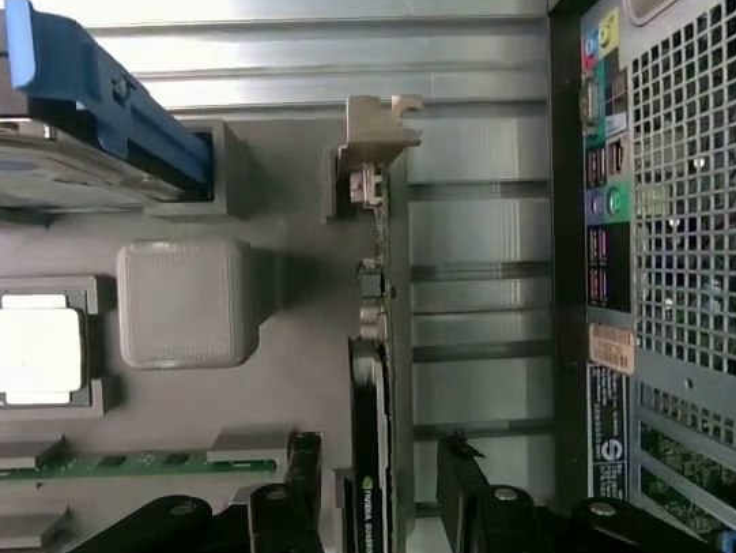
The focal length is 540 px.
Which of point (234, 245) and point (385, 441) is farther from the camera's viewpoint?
point (385, 441)

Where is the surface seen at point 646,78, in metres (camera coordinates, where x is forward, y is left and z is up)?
(0.200, -0.103, 0.073)

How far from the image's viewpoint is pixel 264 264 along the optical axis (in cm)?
25.4

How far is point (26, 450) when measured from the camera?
0.237 metres

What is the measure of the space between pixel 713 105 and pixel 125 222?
0.236 metres

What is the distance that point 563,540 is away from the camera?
0.314ft

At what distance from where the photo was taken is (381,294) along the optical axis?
0.608 ft

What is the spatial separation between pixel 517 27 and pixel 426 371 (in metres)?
0.174

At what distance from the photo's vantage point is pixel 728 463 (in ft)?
0.547

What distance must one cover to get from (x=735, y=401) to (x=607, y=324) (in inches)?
3.00

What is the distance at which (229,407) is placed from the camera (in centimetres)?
25.6

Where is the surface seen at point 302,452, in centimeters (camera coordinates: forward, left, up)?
(13.2, 1.6, -4.4)

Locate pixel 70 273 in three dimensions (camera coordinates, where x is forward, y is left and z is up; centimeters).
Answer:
(24.8, 14.0, 0.2)

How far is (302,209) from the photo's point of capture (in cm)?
25.5

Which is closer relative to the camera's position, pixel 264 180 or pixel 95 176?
pixel 95 176

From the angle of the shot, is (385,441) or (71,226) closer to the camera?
(385,441)

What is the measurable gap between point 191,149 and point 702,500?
226 millimetres

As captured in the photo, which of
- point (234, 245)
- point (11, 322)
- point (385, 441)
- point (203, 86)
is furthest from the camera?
point (203, 86)

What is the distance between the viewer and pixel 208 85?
0.257 m

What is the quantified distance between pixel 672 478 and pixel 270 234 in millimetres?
203

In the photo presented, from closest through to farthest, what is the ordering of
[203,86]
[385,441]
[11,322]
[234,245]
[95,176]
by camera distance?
1. [234,245]
2. [95,176]
3. [385,441]
4. [11,322]
5. [203,86]

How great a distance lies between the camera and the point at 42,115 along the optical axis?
4.09 inches

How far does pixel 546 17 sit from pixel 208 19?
15.9 centimetres
